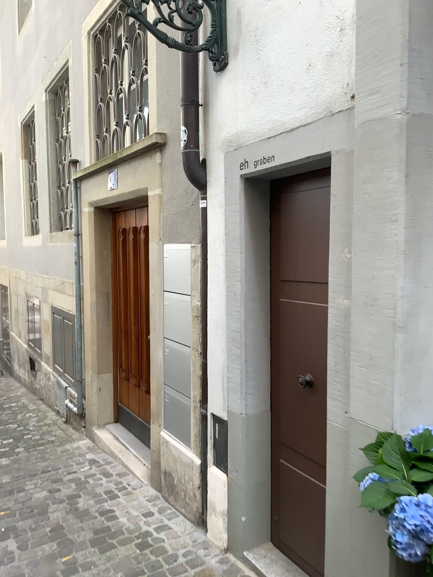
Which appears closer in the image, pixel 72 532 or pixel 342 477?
pixel 342 477

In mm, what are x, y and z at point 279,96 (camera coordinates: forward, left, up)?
(2055, -265, 808)

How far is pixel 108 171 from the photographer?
13.2 ft

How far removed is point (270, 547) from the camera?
8.26ft

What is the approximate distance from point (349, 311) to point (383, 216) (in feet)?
1.20

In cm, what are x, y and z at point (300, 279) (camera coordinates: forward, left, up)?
(227, -39, 3)

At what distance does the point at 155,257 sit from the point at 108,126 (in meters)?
1.60

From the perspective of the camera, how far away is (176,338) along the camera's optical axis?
314 centimetres

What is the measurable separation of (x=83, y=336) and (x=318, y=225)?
3246mm

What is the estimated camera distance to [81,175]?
4711mm

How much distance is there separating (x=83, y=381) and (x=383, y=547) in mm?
3712

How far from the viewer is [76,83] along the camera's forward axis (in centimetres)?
489

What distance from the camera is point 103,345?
466 centimetres

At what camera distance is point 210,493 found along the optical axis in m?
2.74

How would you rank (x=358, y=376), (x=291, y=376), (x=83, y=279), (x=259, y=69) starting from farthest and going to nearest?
(x=83, y=279), (x=291, y=376), (x=259, y=69), (x=358, y=376)

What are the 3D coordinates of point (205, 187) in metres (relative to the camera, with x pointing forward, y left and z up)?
(2.63, 0.07, 0.54)

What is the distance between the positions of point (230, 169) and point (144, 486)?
7.84 feet

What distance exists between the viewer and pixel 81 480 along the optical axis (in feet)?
12.3

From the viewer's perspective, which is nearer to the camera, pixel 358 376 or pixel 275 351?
pixel 358 376

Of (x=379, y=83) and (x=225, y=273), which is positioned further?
(x=225, y=273)

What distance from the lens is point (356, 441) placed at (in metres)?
1.75

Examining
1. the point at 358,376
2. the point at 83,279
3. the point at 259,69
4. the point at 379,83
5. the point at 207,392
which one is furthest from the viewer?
the point at 83,279

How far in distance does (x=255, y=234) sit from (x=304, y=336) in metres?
0.56
